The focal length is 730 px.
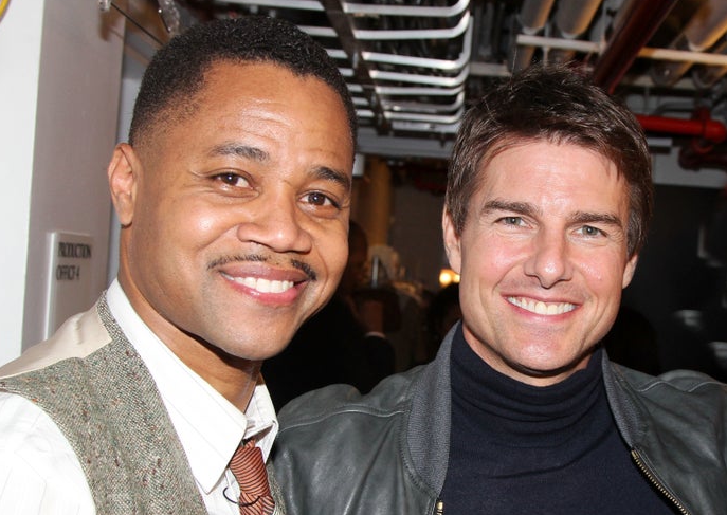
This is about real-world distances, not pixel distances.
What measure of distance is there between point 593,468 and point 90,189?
1.69 meters

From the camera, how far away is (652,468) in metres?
1.79

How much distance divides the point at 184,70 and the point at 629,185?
1.16 metres

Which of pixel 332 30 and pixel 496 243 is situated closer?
pixel 496 243

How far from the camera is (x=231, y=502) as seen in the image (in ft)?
4.77

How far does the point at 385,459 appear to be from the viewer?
1851 mm

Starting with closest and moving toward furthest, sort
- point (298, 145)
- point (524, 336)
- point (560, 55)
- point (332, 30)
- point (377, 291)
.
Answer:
point (298, 145)
point (524, 336)
point (332, 30)
point (560, 55)
point (377, 291)

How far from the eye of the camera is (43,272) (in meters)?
2.05

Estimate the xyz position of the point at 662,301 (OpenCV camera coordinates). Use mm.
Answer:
(2244, 333, 5472)

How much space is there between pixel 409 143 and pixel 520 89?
3078 mm

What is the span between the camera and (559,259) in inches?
70.4

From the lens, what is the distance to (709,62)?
3263 millimetres

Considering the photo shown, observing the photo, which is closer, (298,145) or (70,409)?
(70,409)

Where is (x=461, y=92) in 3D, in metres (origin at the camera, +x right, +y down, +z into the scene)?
(0.51, -0.86, 3.81)

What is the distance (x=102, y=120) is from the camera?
7.81 ft

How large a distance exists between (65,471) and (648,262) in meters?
5.15

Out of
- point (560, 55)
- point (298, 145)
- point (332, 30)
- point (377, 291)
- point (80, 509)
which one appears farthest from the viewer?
point (377, 291)

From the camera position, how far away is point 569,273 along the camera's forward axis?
5.95 ft

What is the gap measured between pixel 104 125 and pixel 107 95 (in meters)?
0.10

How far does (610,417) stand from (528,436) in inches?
10.5

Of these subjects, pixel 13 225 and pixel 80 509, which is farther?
pixel 13 225

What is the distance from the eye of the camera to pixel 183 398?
4.62 ft

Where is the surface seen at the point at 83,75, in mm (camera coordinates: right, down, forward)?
(-846, -549, 2221)
